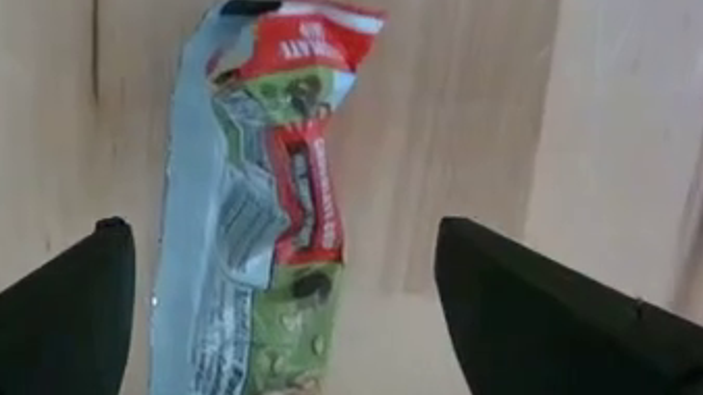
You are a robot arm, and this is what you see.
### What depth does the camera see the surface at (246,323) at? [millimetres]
135 millimetres.

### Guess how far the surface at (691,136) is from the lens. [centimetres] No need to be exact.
15 centimetres.

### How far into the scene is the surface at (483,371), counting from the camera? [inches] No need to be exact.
4 inches.

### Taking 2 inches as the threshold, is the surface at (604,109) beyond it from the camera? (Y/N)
Y.

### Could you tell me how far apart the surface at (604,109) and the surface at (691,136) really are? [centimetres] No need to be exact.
2 centimetres.

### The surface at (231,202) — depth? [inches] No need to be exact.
5 inches.

